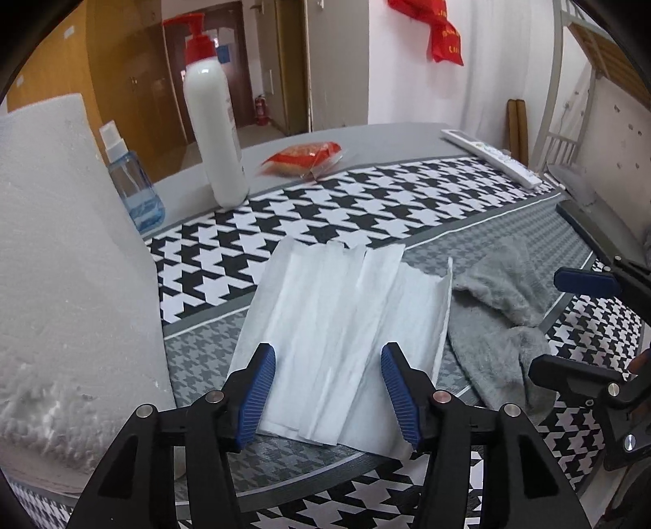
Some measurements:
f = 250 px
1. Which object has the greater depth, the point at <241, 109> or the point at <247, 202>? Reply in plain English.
Farther: the point at <241, 109>
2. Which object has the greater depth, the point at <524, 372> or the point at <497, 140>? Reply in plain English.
Farther: the point at <497, 140>
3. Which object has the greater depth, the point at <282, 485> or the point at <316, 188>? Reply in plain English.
Farther: the point at <316, 188>
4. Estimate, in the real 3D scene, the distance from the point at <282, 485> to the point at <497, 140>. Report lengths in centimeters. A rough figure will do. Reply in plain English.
Approximately 236 centimeters.
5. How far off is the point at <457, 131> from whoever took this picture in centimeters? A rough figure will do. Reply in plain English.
Its depth is about 34 centimeters.
